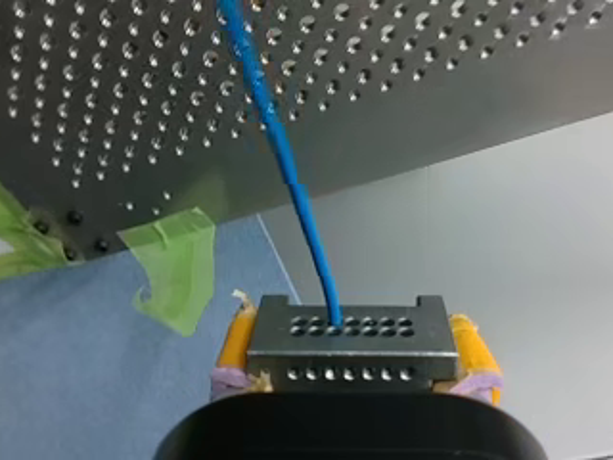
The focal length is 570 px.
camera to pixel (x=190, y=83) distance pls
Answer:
35.2 cm.
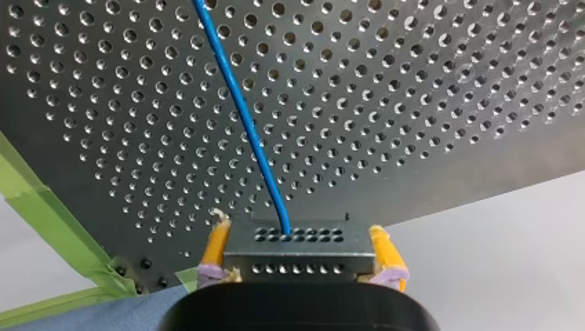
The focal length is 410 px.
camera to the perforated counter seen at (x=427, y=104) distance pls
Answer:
32.0 cm.
